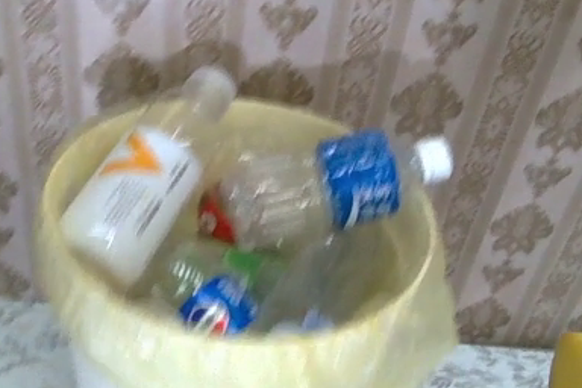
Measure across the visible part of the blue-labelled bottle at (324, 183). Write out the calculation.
Physical size ≈ 5.9 cm
Opposite edges: (316, 147), (336, 230)
Size in pixels = √((336 - 316)² + (230 - 147)²) = 85 px
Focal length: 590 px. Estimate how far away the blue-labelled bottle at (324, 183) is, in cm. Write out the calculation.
Distance = focal length × physical size / size in pixels = 590 × 5.9 / 85 = 41.0 cm
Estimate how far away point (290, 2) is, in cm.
49.7
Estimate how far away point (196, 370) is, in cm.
29.9
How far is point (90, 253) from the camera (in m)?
0.36
